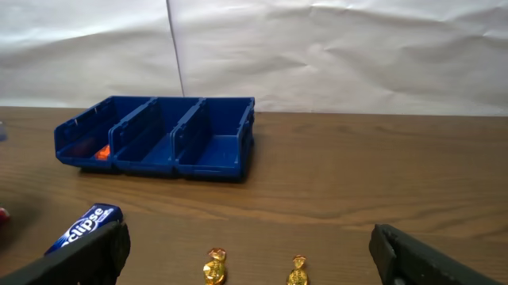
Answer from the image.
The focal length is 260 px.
where is the blue mint pack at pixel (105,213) relative to the camera? answer as x, y, z in m, using x right, y down, z forward.
=> -0.179, 0.083, 0.315
Please provide the x, y, z coordinates, in m, of the gold candy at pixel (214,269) in a frame centered at the closed fingertips of the gripper and aligned with the camera (x right, y down, z forward).
=> -0.038, 0.095, 0.160
